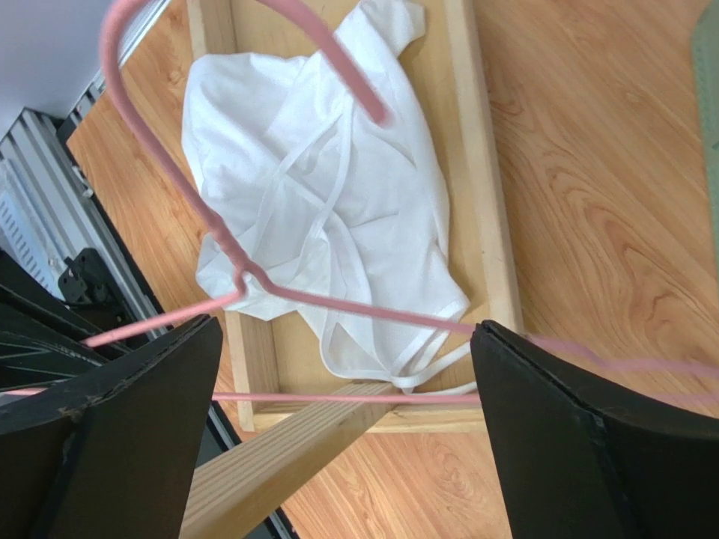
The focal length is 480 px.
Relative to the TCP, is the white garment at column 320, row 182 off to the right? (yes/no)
No.
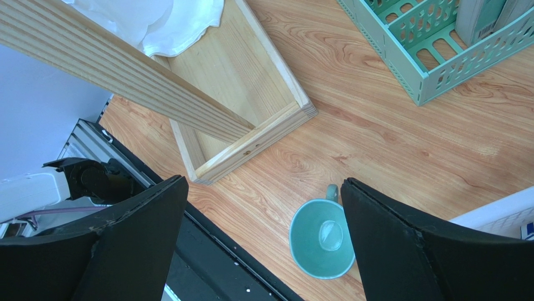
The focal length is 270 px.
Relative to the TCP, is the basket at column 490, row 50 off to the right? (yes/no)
Yes.
